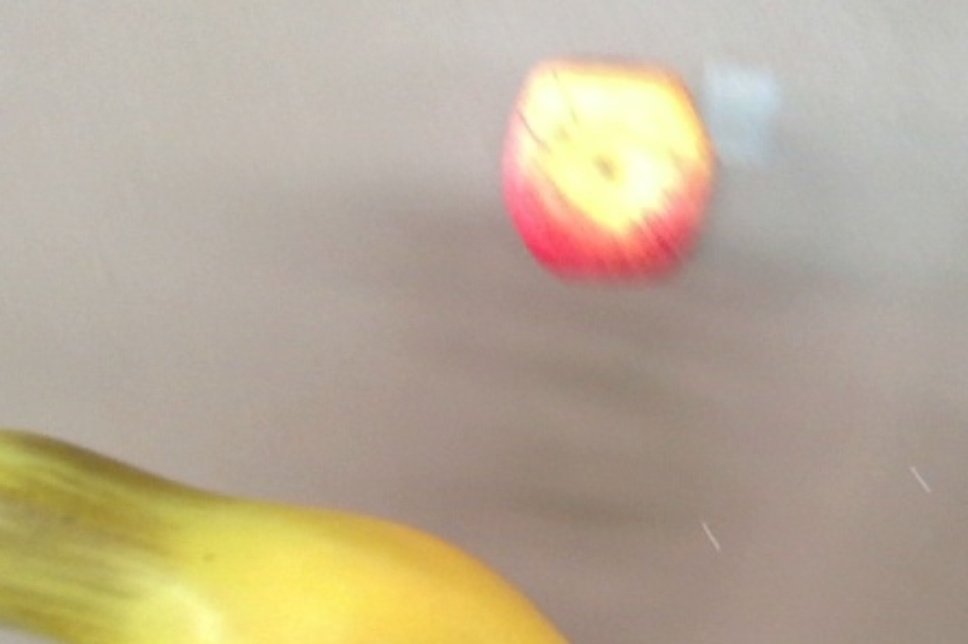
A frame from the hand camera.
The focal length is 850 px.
* **width (the apple at x=610, y=158):** 64 millimetres
